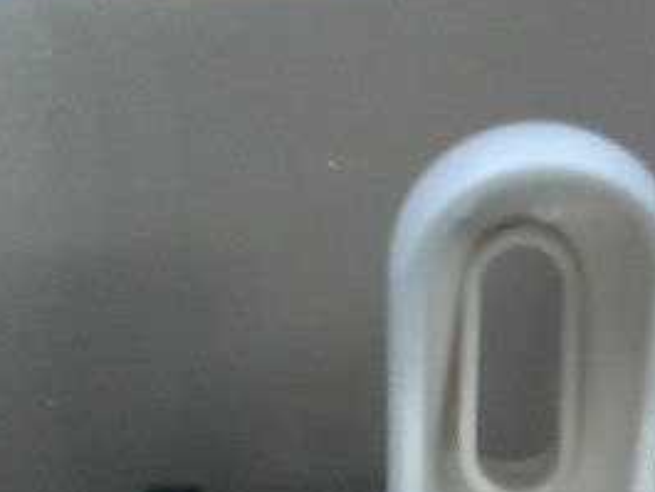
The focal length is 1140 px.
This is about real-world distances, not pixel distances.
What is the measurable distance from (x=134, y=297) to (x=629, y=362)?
92 mm

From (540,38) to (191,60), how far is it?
64 millimetres

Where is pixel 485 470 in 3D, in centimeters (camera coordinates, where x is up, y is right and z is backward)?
(-4.0, 2.8, -19.9)

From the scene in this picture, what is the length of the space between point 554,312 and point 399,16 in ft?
0.204

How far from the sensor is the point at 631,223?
18.6 centimetres

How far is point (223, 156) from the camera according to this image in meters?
0.215

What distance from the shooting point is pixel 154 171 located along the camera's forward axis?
21.6cm

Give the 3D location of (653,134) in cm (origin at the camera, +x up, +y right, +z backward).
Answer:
(2.1, 6.1, -20.8)

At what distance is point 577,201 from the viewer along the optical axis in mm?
185

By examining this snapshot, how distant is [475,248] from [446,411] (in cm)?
3.2

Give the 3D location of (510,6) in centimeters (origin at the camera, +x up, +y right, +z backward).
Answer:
(4.4, 3.4, -20.8)

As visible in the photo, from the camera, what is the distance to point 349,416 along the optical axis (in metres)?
0.218

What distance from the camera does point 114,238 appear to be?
21.8 centimetres

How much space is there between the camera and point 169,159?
8.49 inches

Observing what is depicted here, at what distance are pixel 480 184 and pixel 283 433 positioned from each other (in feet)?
0.226

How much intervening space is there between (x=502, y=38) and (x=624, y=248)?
4.7 cm

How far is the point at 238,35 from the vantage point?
212 mm

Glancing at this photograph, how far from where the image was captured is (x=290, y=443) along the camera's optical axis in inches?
8.62
